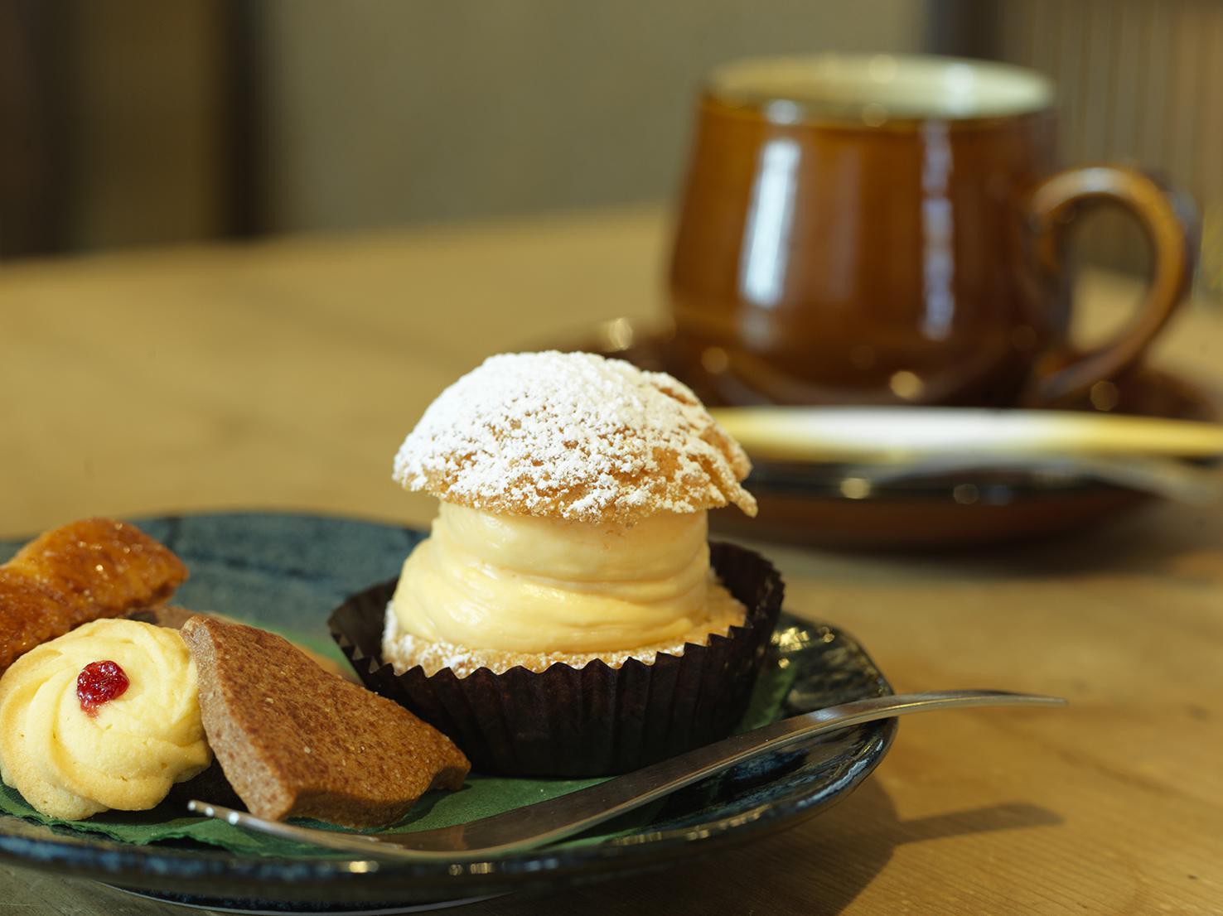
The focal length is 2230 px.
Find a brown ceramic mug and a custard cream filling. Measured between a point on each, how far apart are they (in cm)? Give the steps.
Brown ceramic mug: pixel (894, 238), depth ≈ 47.6 cm
Custard cream filling: pixel (555, 581), depth ≈ 35.3 cm
Gap across the image ≈ 9.6 cm
Depth gap = 47.6 − 35.3 = 12.3 cm
Straight-line distance = √(gap across the image² + depth gap²) = √(9.6² + 12.3²) = 15.6 cm
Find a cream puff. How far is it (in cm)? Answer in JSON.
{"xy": [572, 565], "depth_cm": 35.1}
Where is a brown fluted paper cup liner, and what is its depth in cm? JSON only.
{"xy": [585, 693], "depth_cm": 34.2}
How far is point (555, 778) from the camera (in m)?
0.344
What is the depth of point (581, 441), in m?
0.346
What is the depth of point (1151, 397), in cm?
50.3
